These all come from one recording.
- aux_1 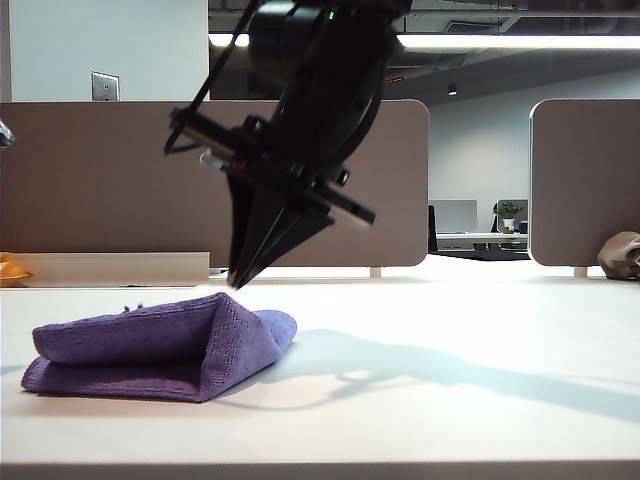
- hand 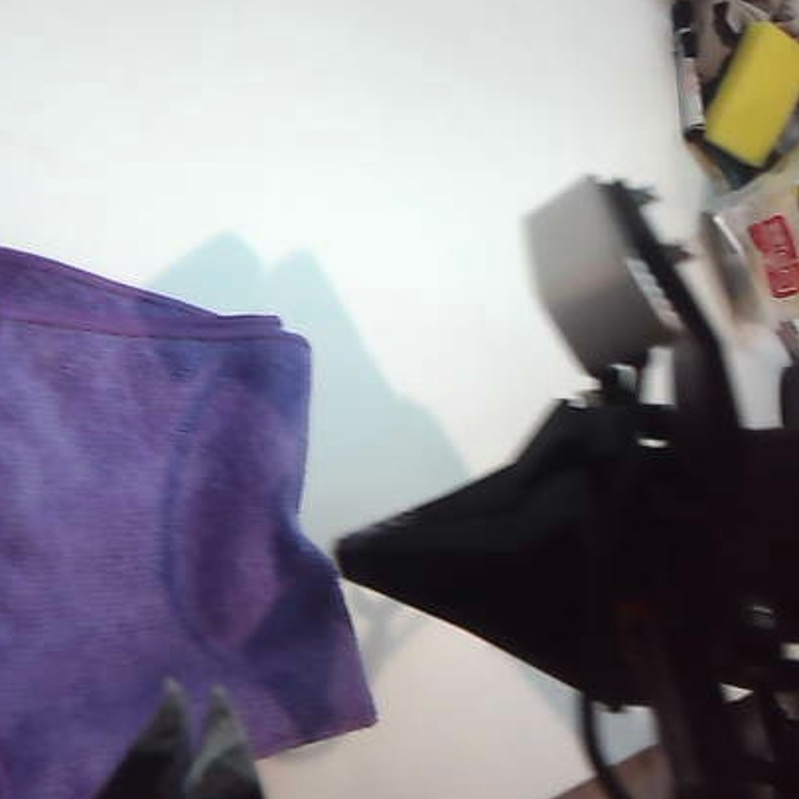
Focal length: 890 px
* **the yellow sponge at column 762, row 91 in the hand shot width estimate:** 73 millimeters
